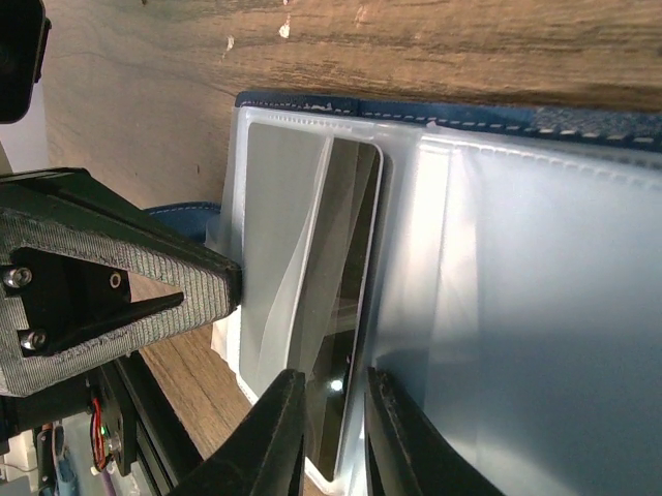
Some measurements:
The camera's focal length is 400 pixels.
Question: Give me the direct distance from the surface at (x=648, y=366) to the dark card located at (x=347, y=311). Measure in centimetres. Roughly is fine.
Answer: ~6 cm

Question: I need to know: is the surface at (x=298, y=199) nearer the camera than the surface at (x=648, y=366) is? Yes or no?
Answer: no

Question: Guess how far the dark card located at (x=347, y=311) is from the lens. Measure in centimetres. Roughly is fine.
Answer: ~9 cm

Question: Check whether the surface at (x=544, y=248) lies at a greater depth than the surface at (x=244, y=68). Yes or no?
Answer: no

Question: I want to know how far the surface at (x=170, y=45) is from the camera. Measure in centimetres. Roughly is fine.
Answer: ~18 cm

